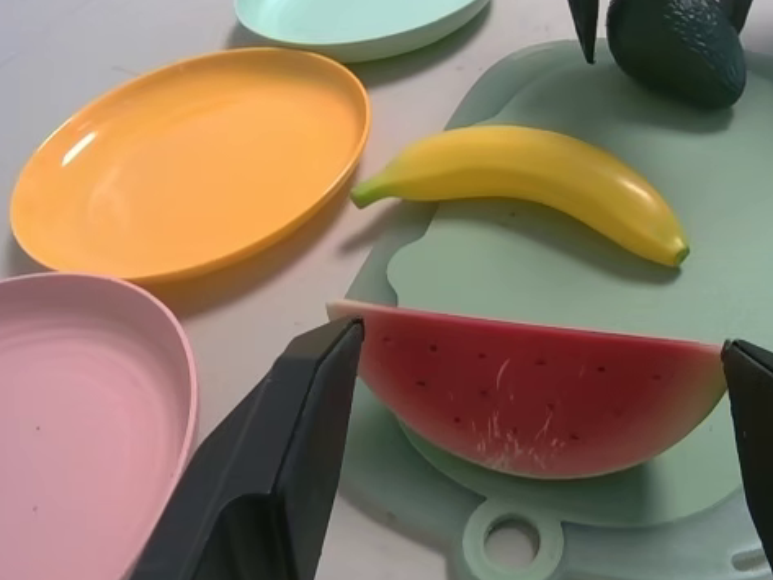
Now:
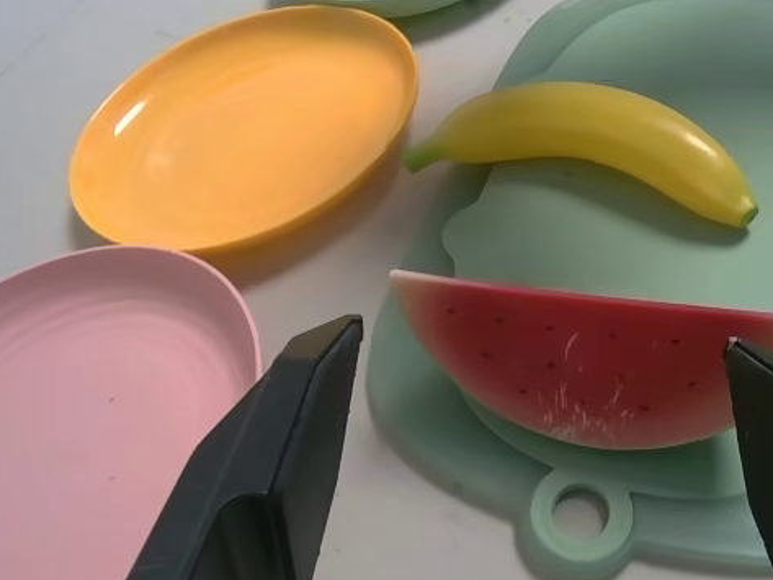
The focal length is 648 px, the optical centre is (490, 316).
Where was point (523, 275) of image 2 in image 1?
[465, 309]
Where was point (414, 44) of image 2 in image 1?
[367, 88]
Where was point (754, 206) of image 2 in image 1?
[685, 247]
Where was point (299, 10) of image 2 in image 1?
[257, 52]
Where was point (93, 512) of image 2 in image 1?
[8, 546]
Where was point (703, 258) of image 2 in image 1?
[638, 296]
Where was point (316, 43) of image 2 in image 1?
[272, 83]
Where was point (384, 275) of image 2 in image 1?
[328, 307]
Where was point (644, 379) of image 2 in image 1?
[572, 407]
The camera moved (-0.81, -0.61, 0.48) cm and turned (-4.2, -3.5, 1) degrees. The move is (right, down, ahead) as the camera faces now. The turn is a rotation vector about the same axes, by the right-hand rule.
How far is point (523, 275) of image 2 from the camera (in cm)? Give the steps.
Match in image 1: (465, 309)
Lens distortion: small
Corrected for the turn = (465, 309) rotated by (4.2, 3.5, -1) degrees = (504, 261)
Parallax in x = 504 − 523 = -19 px
Pixels from centre = 504 − 490 = 14 px
Depth = (focal length × move right − pixels from centre × move ahead) ÷ parallax = (648 × (-0.81) − 14 × 0.48) ÷ (-19) = (-524.88 − 6.72) ÷ (-19) = -531.6 ÷ (-19) = 28.0 cm
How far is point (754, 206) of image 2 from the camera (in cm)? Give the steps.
Match in image 1: (685, 247)
Lens distortion: small
Corrected for the turn = (685, 247) rotated by (4.2, 3.5, -1) degrees = (730, 193)
Parallax in x = 730 − 754 = -24 px
Pixels from centre = 730 − 490 = 240 px
Depth = (focal length × move right − pixels from centre × move ahead) ÷ parallax = (648 × (-0.81) − 240 × 0.48) ÷ (-24) = (-524.88 − 115.2) ÷ (-24) = -640.08 ÷ (-24) = 26.7 cm
